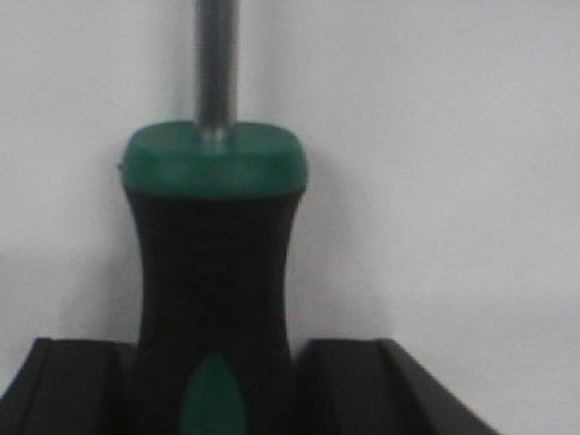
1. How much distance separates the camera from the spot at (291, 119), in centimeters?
The depth is 10.9 centimeters.
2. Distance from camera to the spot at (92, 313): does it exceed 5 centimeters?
yes
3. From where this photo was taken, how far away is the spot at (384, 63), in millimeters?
108 millimeters, roughly.
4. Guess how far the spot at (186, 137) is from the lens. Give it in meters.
Close to 0.095 meters.
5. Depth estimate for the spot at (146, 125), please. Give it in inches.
4.0 inches from the camera.
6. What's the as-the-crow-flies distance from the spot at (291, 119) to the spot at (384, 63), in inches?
It comes to 0.6 inches.
